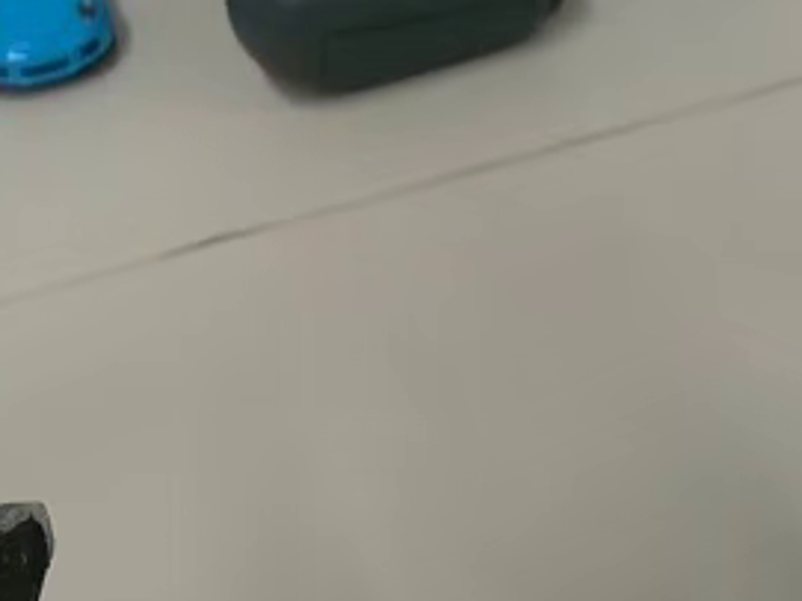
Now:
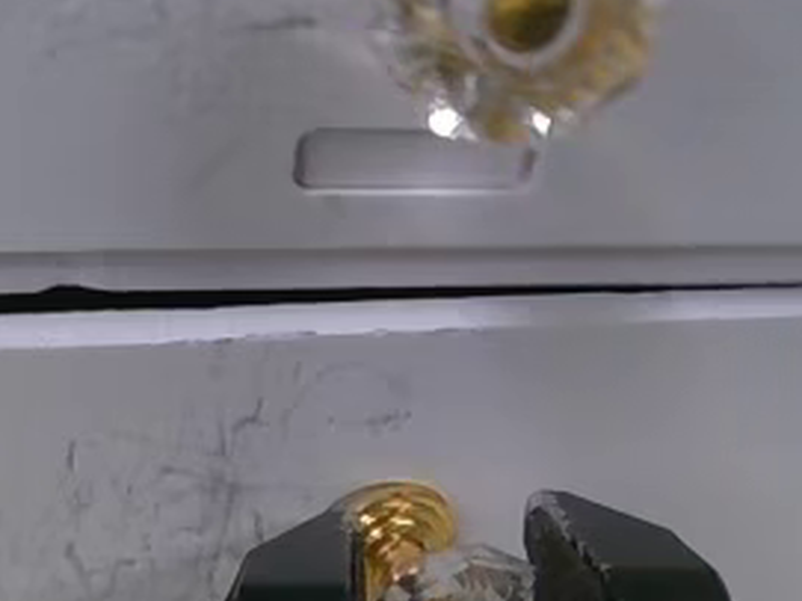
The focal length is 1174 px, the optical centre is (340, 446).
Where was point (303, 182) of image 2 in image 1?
out of view
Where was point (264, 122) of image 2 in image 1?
out of view
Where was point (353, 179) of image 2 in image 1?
out of view
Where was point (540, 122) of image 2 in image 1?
out of view
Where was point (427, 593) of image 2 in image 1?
out of view
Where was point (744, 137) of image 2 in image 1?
out of view
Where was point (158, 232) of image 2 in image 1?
out of view
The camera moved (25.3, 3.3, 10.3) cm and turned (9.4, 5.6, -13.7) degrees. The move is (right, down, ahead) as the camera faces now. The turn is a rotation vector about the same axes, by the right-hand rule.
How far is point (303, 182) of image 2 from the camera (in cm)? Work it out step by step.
In image 1: out of view, so can't triangulate
Depth by eye ≈ 8.6 cm
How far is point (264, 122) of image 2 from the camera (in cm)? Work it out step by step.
In image 1: out of view, so can't triangulate
Depth by eye ≈ 8.2 cm
